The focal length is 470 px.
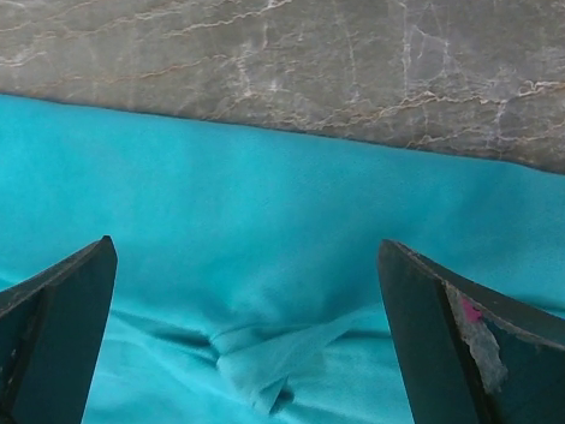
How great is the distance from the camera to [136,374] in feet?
0.87

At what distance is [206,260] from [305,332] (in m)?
0.06

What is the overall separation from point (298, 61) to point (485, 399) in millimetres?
173

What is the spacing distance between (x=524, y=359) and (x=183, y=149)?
0.19 meters

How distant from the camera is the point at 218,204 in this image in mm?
230

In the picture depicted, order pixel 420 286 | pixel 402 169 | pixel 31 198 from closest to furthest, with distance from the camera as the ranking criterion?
pixel 420 286 < pixel 402 169 < pixel 31 198

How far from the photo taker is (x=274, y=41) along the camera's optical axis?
0.22 m

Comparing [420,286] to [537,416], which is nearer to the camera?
[537,416]

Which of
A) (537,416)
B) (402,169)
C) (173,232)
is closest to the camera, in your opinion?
(537,416)

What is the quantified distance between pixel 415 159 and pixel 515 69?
0.05 metres

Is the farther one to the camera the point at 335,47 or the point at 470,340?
the point at 335,47

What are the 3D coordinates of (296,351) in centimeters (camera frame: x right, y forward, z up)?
(0.6, 21.0, -6.1)

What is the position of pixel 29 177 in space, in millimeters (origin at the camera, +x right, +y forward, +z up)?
(-151, 269, 21)

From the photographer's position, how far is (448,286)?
0.348 ft

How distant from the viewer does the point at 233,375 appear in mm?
214

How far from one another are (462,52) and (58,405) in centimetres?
19.5

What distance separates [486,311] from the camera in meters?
0.09

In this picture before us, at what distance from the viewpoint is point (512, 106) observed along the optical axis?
19.9 centimetres

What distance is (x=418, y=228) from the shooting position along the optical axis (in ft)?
0.65

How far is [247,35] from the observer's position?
0.23 metres

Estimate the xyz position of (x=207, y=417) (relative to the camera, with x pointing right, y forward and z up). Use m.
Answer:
(-0.041, 0.255, -0.110)

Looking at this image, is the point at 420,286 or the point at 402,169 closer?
the point at 420,286
